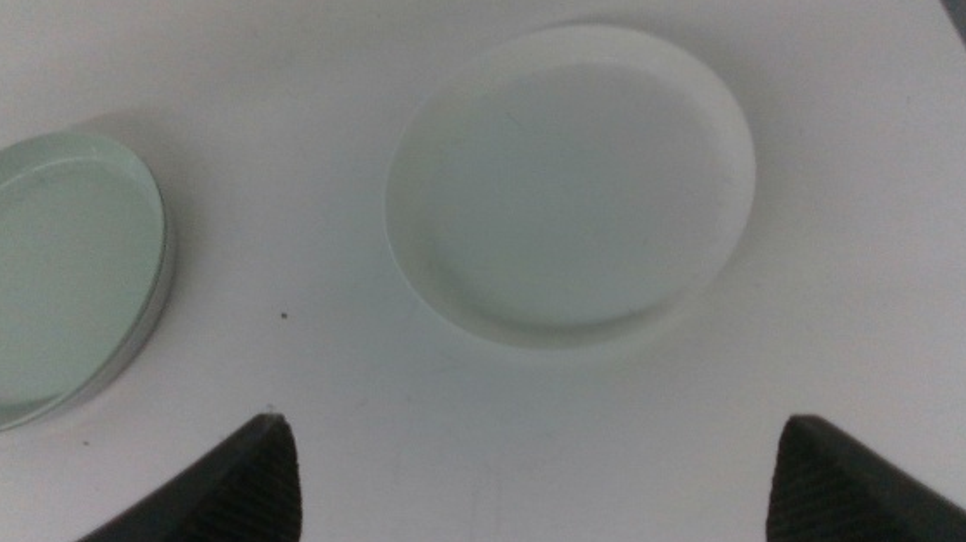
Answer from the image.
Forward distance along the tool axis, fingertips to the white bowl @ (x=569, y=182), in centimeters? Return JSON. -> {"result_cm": 29.5}
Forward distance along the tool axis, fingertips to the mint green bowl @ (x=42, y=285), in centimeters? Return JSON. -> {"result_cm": 32.5}
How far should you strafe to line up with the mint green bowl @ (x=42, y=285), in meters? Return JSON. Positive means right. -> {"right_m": -0.270}
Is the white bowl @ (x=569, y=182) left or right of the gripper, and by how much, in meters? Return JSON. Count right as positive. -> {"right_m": 0.033}
